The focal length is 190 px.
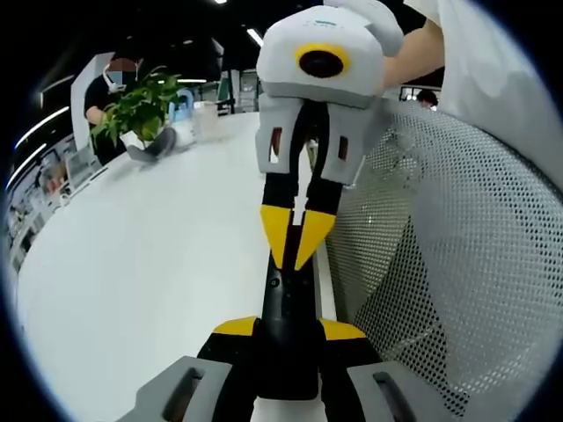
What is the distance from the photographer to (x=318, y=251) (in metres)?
0.178

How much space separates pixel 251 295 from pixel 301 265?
49 millimetres

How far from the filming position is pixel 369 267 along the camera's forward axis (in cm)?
17.2

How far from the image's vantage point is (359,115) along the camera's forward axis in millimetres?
113

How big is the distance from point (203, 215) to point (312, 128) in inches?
6.78

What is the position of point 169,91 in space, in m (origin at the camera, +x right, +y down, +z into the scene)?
(-0.387, -0.423, 0.376)

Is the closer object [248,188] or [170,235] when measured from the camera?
[170,235]

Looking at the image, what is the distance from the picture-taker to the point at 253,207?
9.37 inches

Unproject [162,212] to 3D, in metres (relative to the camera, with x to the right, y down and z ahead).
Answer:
(-0.197, -0.020, 0.234)

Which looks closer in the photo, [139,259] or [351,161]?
[351,161]

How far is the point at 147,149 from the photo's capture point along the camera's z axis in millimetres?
425

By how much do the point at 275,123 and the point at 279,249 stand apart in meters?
0.093

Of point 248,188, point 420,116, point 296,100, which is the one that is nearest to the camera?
point 296,100

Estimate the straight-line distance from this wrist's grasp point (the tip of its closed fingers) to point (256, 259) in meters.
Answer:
0.060

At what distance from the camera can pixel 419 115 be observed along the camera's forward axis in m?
0.140

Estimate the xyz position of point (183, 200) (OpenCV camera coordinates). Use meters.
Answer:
(-0.171, -0.040, 0.257)

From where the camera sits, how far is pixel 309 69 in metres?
0.076

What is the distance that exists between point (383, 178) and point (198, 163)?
388 mm

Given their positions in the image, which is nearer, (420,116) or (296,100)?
(296,100)

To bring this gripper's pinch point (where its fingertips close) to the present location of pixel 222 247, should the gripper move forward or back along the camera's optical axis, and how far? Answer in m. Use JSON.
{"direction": "forward", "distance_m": 0.060}

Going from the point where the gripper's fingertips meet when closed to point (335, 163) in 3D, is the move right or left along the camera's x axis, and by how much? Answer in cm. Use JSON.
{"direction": "right", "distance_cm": 3.3}

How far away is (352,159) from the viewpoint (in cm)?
12.2

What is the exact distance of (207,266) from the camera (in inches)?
6.46

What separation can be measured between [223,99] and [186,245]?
1716 millimetres

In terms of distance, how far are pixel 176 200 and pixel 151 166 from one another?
29.5cm

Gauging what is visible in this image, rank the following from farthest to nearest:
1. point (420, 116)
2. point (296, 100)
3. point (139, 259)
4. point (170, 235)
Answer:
point (170, 235), point (139, 259), point (420, 116), point (296, 100)

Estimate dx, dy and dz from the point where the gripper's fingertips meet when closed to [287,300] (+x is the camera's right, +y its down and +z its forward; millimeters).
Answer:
(-1, 3, 1)
